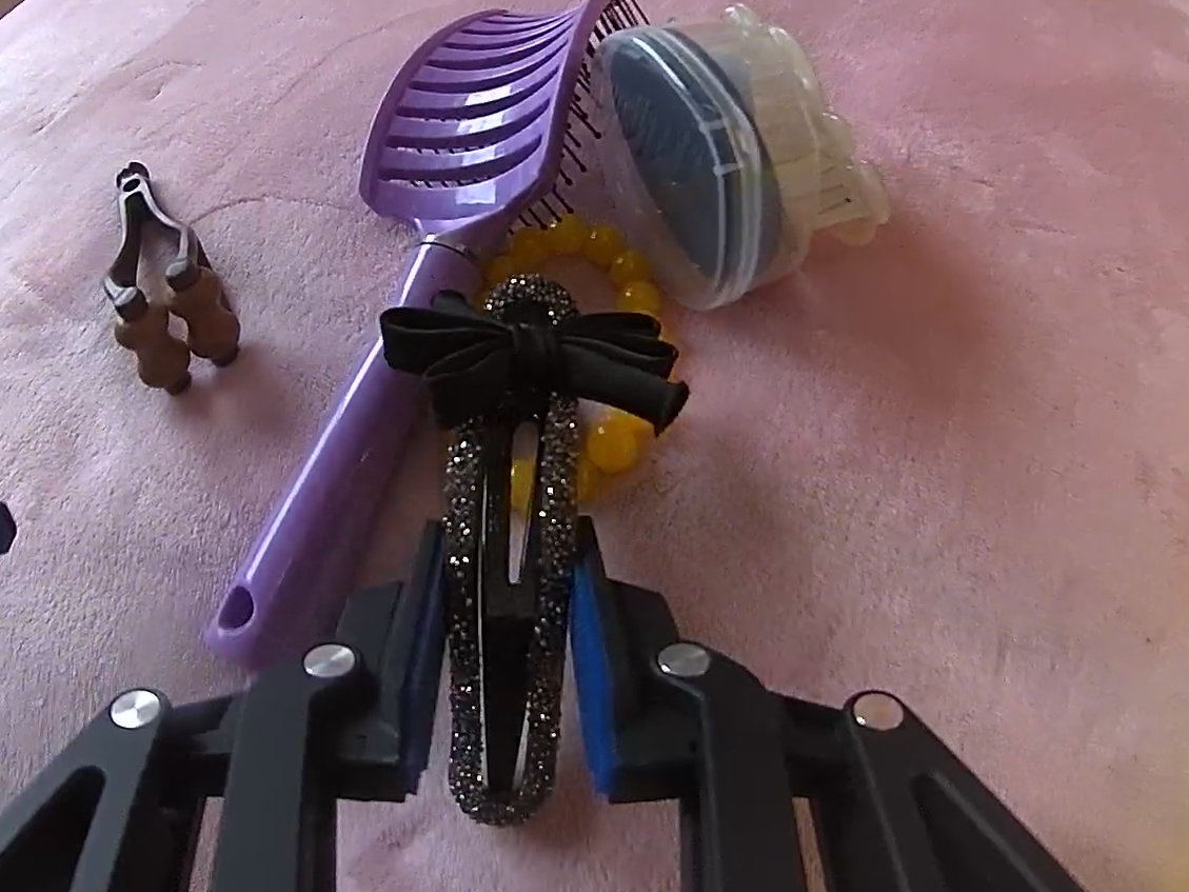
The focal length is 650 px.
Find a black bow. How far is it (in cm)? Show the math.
Pixel: (479, 365)
Edges: (384, 358), (672, 365)
Apparent span = sqrt((672 - 384)^2 + (365 - 358)^2) = 288 px
True span: about 5.7 cm
Depth = focal length * true span / apparent span = 650 * 5.7 / 288 = 12.9 cm
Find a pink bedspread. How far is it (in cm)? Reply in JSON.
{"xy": [1017, 466], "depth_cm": 12.8}
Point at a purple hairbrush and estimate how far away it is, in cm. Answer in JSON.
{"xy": [467, 147], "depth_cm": 18.5}
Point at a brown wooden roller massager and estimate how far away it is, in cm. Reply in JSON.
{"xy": [198, 295], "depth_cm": 16.5}
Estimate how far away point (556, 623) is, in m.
0.105
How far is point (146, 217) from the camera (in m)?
0.208
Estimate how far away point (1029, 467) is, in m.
0.127
